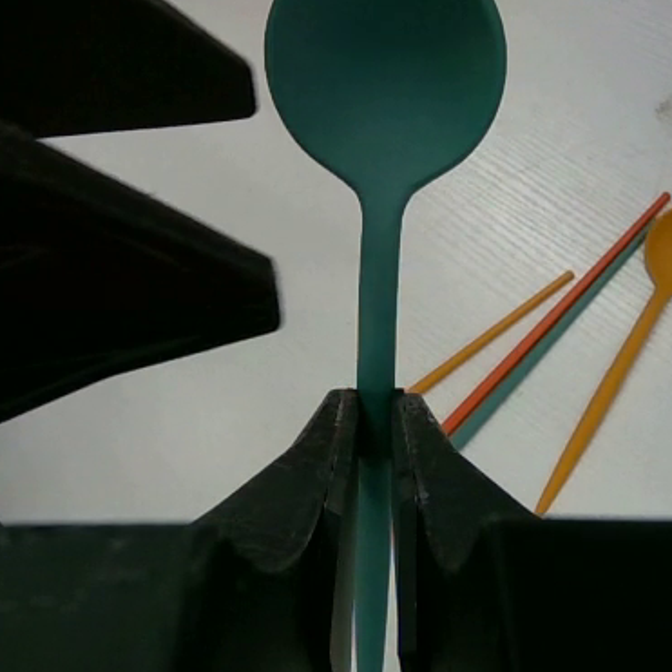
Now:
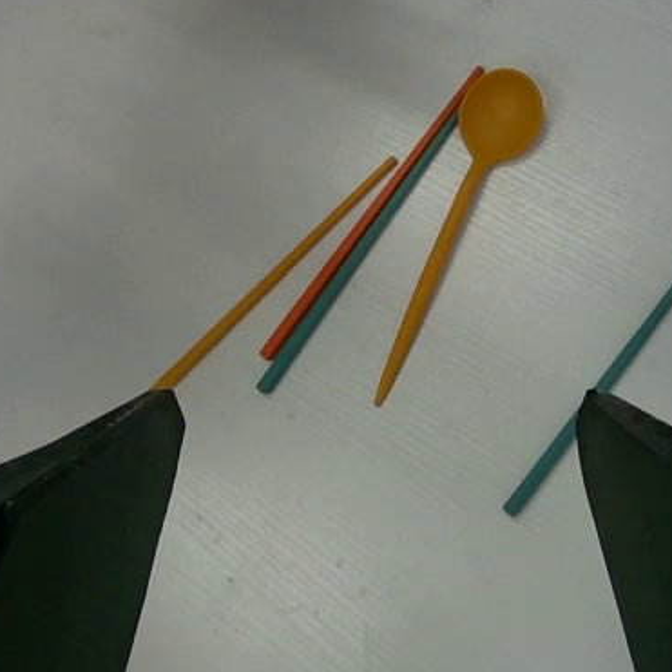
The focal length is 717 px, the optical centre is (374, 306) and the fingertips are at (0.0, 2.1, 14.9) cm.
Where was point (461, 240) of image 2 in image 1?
[636, 365]
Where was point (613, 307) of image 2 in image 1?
out of view
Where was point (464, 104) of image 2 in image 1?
[651, 231]
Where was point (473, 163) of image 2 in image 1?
[655, 291]
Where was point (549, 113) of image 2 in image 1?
out of view
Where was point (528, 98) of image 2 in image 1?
out of view
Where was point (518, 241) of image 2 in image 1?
out of view
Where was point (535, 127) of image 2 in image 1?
out of view
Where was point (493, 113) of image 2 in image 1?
out of view
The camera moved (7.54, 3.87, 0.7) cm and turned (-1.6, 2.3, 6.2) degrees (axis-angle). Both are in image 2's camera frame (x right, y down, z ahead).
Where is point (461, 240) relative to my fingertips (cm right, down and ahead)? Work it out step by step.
Match in image 1: (636, 365)
Lens distortion: small
With the camera's turn undone = (636, 365) rotated by (1.6, -2.3, -6.2) degrees = (607, 318)
Parallax in x = 607 - 461 = 146 px
Pixels from centre = 607 - 374 = 233 px
Depth = (focal length × move right - pixels from centre × move ahead) / parallax = (717 × 7.54 - 233 × 0.7) / 146 = (5406.18 - 163.1) / 146 = 5243.08 / 146 = 35.9 cm
Right of the camera = (x - centre x) × depth / focal length = (461 - 374) × 35.9 / 717 = 4.4 cm
Down from the camera = (y - centre y) × depth / focal length = (240 - 306) × 35.9 / 717 = -3.3 cm
From the fingertips = (right, down, depth) - fingertips = (4.4, -3.3, 35.9) - (0.0, 2.1, 14.9) = (4.4, -5.4, 21.0) cm
Would the fingertips close on that exact spot? no
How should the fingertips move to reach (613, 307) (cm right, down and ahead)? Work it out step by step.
Match in image 1: out of view, so can't triangulate
Depth ≈ 32.8 cm
Right of the camera = (x - centre x) × depth / focal length = (613 - 374) × 32.8 / 717 = 10.9 cm
Down from the camera = (y - centre y) × depth / focal length = (307 - 306) × 32.8 / 717 = 0.0 cm
From the fingertips = (right, down, depth) - fingertips = (10.9, 0.0, 32.8) - (0.0, 2.1, 14.9) = (10.9, -2.1, 17.9) cm
Would the fingertips close on that exact spot? no
